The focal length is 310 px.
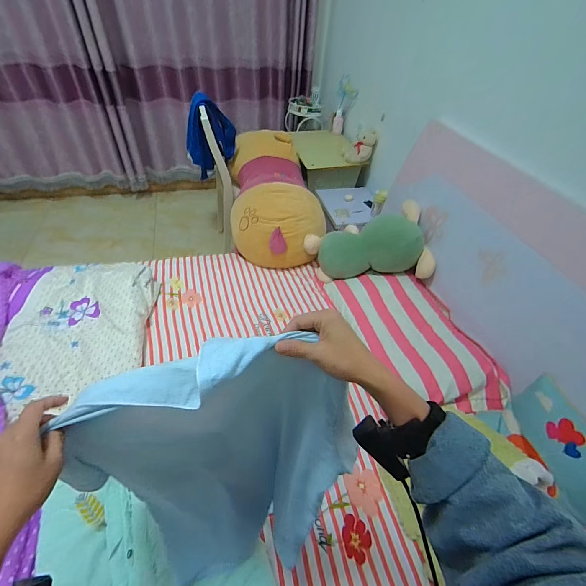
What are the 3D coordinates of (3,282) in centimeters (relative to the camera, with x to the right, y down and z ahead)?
(-114.3, -4.2, 124.1)

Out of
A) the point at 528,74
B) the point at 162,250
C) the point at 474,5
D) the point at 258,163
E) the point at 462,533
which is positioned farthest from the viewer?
the point at 162,250

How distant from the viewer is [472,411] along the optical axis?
106.2cm

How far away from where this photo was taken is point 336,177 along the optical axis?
2.132 metres

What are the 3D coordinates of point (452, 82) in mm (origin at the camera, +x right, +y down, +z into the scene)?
(707, -936, 1398)

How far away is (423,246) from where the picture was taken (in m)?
1.379

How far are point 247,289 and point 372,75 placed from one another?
1.615 m

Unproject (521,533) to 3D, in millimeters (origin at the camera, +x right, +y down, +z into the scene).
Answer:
(197, 207, 271)

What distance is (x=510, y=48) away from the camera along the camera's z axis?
116.0cm

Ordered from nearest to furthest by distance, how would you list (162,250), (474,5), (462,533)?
(462,533) < (474,5) < (162,250)

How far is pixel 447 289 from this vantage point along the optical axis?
1.359m

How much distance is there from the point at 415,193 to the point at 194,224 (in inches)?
68.83

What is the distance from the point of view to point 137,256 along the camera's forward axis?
89.51 inches

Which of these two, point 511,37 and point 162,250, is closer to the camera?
point 511,37

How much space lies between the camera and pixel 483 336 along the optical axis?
1222 millimetres

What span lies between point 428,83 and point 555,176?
35.60 inches

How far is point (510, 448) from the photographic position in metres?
0.817

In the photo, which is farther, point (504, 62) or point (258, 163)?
point (258, 163)

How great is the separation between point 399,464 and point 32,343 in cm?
125.4

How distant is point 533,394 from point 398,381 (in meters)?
0.873

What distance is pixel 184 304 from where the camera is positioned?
1358mm

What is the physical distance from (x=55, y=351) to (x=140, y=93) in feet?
6.974

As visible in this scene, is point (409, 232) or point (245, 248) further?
point (245, 248)
